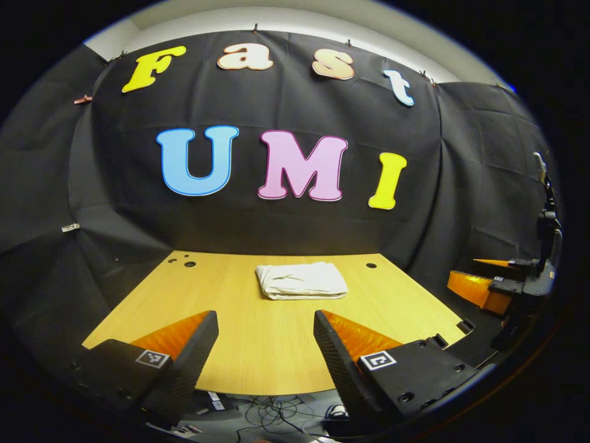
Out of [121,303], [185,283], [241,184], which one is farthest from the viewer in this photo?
[241,184]

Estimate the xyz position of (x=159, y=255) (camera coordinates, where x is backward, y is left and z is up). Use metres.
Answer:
(-0.818, 0.687, -0.198)

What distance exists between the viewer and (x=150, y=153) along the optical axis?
0.612 meters

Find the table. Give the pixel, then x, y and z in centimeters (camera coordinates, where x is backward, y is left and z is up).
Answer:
[256,351], at (-37.5, 8.1, -36.1)

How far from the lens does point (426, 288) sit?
2.704ft

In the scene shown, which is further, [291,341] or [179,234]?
[179,234]

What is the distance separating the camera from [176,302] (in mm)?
496

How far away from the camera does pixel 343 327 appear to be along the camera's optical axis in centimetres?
12.2

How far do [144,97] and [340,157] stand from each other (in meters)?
0.933

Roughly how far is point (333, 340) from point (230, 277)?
68.6cm

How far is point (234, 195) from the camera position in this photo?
759 mm

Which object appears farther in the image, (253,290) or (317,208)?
(317,208)

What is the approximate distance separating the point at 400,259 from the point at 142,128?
1.507 meters

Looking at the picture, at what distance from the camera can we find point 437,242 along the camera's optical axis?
0.808 meters

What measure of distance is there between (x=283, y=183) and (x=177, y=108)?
1.929 ft

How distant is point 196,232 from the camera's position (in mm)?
821

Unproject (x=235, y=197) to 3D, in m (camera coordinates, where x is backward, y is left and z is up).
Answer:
(-0.762, 0.238, 0.113)

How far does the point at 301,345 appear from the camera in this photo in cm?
41.3
